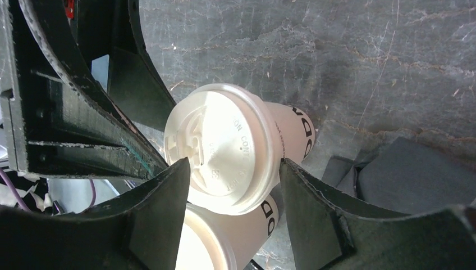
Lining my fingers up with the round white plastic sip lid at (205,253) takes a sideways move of 22 mm left.
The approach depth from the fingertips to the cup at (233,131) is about 11 mm.
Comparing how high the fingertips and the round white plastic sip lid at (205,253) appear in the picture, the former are higher.
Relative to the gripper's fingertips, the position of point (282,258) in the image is lower.
